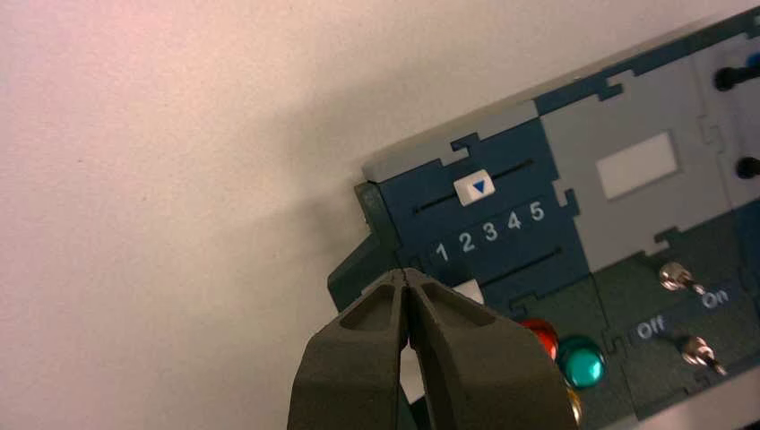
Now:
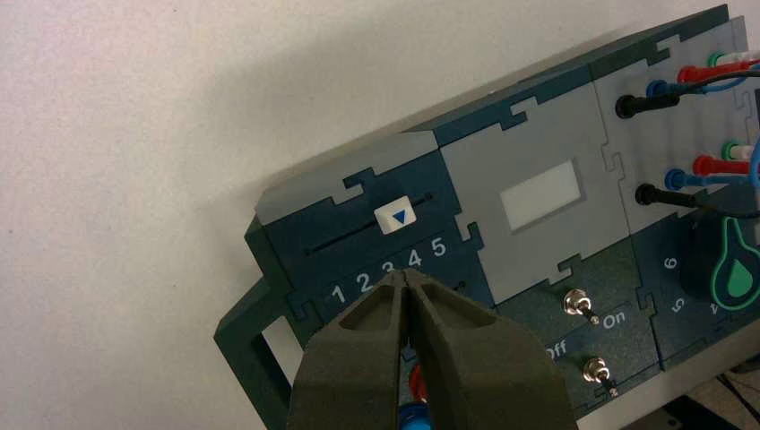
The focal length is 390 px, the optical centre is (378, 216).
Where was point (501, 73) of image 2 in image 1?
[583, 62]
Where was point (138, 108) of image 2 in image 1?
[253, 93]
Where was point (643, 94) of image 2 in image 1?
[742, 66]
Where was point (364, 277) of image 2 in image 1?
[466, 236]
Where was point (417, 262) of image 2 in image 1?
[516, 224]
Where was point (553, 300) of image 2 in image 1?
[650, 273]
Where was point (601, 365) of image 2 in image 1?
[703, 344]
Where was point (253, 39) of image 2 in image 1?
[354, 32]
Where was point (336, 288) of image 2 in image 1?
[440, 246]
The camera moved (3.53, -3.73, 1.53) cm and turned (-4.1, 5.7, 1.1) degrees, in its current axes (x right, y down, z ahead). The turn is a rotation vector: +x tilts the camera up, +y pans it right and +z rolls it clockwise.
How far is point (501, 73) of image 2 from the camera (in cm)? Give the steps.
In image 1: (583, 62)
Lens distortion: small
Without the rotation = (583, 62) rotated by (4.1, -5.7, -1.1) degrees = (538, 33)
Shift in y = 33 − 73 = -40 px
Pixels from centre = 33 − 216 = -183 px
Depth = (focal length × move down − pixels from centre × move ahead) ÷ shift = (390 × (-3.73) − (-183) × 1.53) ÷ (-40) = (-1454.7 − (-279.99)) ÷ (-40) = -1174.71 ÷ (-40) = 29.4 cm
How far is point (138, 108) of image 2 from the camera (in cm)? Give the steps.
In image 1: (253, 93)
Lens distortion: small
Without the rotation = (253, 93) rotated by (4.1, -5.7, -1.1) degrees = (202, 59)
Shift in x = 202 − 138 = 64 px
Pixels from centre = 202 − 378 = -176 px
Depth = (focal length × move right − pixels from centre × move ahead) ÷ shift = (390 × 3.53 − (-176) × 1.53) ÷ 64 = (1376.7 − (-269.28)) ÷ 64 = 1645.98 ÷ 64 = 25.7 cm
